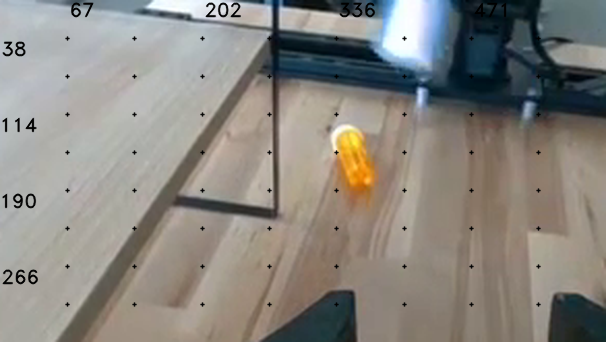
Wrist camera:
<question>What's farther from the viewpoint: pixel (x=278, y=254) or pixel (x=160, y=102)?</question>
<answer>Pixel (x=278, y=254)</answer>
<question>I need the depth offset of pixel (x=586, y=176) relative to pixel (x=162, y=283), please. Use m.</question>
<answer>~0.103 meters</answer>
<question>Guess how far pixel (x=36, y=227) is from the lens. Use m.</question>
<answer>~0.280 meters</answer>
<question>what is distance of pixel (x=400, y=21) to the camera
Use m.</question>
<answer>~0.317 meters</answer>
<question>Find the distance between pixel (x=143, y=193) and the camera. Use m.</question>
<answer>~0.298 meters</answer>
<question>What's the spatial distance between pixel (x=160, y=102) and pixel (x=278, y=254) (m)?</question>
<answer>~0.165 meters</answer>
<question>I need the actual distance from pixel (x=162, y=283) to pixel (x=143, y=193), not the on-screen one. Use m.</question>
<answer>~0.180 meters</answer>
